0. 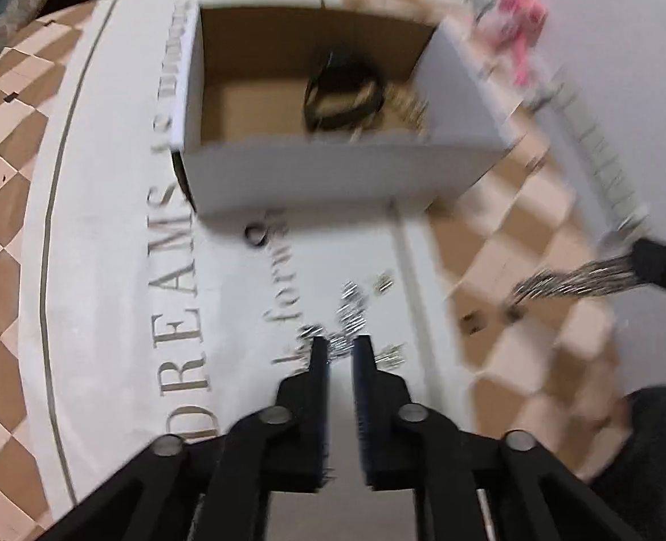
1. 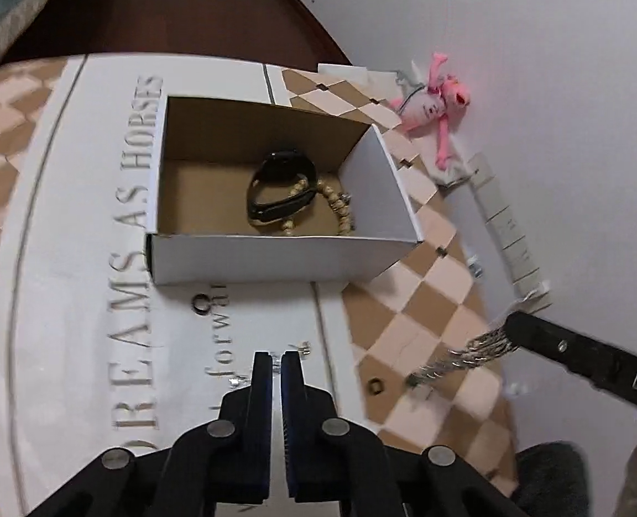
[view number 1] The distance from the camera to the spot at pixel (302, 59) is 50.7 inches.
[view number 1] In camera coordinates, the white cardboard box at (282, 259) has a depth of 8.4 inches.
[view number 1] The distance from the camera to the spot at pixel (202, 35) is 44.2 inches.
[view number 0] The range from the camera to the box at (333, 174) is 6.8 inches.
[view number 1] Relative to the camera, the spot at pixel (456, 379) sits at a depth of 11.1 inches.
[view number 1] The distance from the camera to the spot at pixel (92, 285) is 7.5 inches.
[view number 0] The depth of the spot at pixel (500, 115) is 7.0 inches.
